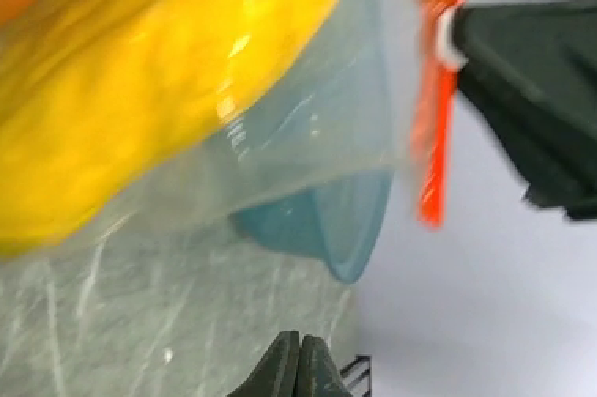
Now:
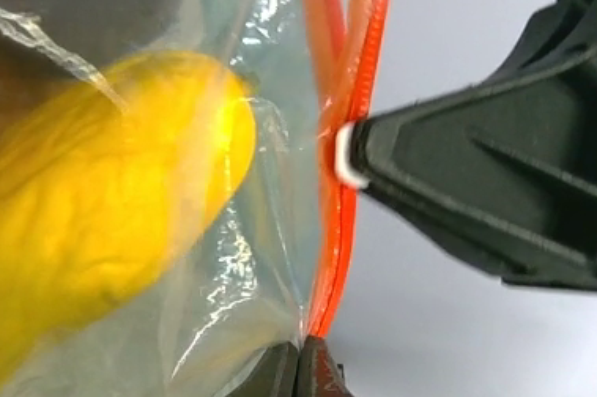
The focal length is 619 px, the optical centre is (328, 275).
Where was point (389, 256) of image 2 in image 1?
[425, 252]
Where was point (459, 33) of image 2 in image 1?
hidden
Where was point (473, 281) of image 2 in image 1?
[507, 282]
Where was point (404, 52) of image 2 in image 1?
hidden
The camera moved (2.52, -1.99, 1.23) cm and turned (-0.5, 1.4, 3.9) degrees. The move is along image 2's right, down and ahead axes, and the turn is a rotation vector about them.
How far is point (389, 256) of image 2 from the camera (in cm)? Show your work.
Match in image 1: (425, 252)
Lens distortion: small
With the camera's turn undone = (425, 252) rotated by (0.5, -1.4, -3.9) degrees = (408, 241)
Parallax in x = 408 - 389 = 19 px
Pixels from centre = 408 - 328 = 80 px
Depth = (focal length * move right - pixels from centre * move ahead) / parallax = (619 * 2.52 - 80 * 1.23) / 19 = (1559.88 - 98.4) / 19 = 1461.48 / 19 = 76.9 cm
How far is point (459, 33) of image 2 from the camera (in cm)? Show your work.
Match in image 1: hidden, so can't triangulate
Depth ~ 72.1 cm
